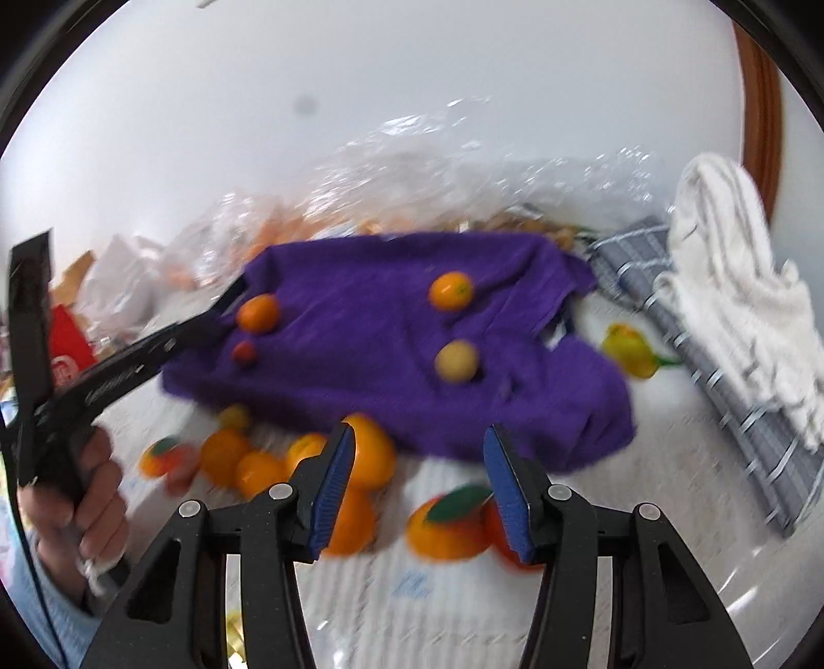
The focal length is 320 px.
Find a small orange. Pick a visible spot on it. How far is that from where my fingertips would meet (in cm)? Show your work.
Where the fingertips would meet: pixel (420, 437), depth ≈ 12.9 cm
Small orange: pixel (450, 291), depth ≈ 24.1 cm
Forward = object depth - fingertip depth = 24.1 - 12.9 = 11.2 cm
Right of the fingertips ≈ 2.4 cm
Down from the fingertips ≈ -8.2 cm
Straight-line distance = sqrt(forward^2 + right^2 + down^2) = sqrt(11.2^2 + 2.4^2 + (-8.2)^2) = 14.1 cm
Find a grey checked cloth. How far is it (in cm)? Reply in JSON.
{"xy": [628, 261], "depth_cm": 23.6}
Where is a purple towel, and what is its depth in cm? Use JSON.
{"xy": [359, 337], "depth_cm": 25.3}
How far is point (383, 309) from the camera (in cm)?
27.3
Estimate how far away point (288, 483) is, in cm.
7.8
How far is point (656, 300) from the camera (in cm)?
20.2
